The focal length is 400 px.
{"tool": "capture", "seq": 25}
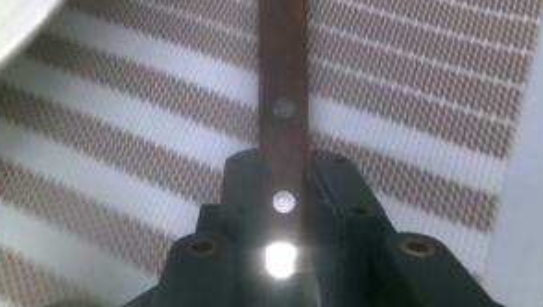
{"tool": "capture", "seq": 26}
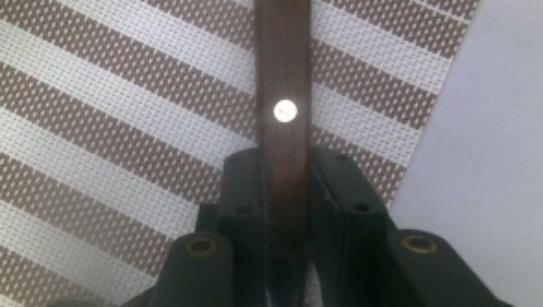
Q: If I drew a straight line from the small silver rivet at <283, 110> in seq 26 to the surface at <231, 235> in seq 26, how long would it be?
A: Approximately 1.2 in
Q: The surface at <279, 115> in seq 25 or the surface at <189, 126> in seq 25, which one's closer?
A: The surface at <279, 115> in seq 25
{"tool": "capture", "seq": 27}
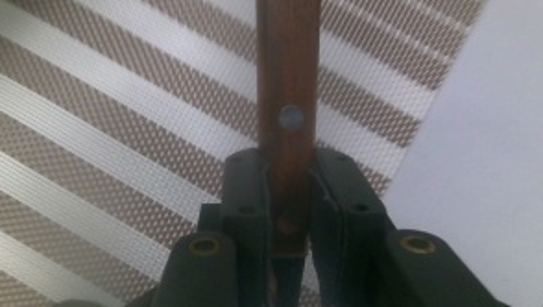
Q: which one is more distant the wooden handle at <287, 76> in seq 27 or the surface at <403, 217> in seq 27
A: The surface at <403, 217> in seq 27
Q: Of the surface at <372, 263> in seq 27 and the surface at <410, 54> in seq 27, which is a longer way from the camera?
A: The surface at <410, 54> in seq 27
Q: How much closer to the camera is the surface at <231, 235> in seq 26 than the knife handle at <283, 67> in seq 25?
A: 1.0 in
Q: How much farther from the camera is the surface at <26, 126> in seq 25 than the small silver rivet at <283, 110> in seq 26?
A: 1.3 in
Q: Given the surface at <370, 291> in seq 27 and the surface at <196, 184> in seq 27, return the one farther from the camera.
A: The surface at <196, 184> in seq 27
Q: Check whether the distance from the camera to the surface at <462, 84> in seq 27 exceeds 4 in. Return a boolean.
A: True
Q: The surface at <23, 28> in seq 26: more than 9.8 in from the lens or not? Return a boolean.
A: False
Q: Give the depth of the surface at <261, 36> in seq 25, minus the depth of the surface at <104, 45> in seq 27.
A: -1.3 in
